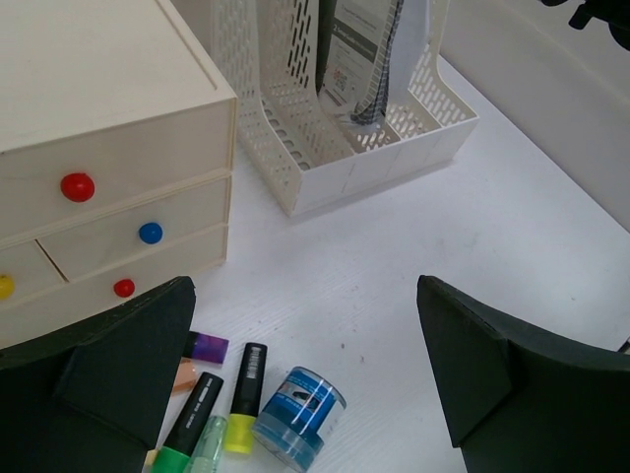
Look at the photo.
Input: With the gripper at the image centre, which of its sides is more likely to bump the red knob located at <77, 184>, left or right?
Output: Left.
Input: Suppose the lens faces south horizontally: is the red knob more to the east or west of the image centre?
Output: East.
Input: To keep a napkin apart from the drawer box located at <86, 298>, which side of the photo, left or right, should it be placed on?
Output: Right.
